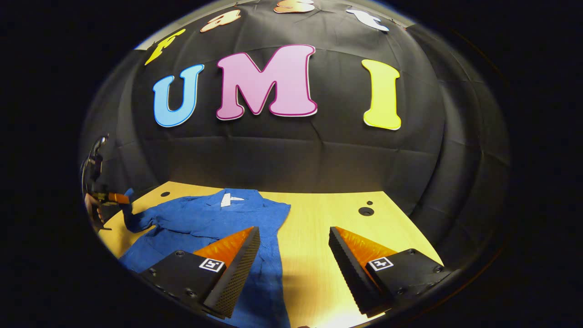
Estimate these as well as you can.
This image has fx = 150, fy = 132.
<question>What is the distance between the camera and the shirt @ (x=205, y=223)?</question>
<answer>About 13.7 inches</answer>
<question>In terms of depth, which comes first from the camera: the surface at (x=386, y=109) or the surface at (x=251, y=165)?</question>
<answer>The surface at (x=386, y=109)</answer>
<question>Of the surface at (x=361, y=179) and the surface at (x=237, y=69), which lies nearer to the camera?</question>
<answer>The surface at (x=237, y=69)</answer>
<question>The table @ (x=319, y=228) from the shirt @ (x=205, y=223), distance?</question>
<answer>About 13.2 inches</answer>
<question>How far is the surface at (x=386, y=109) to the surface at (x=238, y=111)?</question>
<answer>About 20.1 inches</answer>
<question>Estimate the camera's range to the table @ (x=319, y=228).</question>
<answer>About 14.6 inches</answer>
<question>What distance separates the surface at (x=238, y=111) from the camera?</question>
<answer>About 17.4 inches</answer>
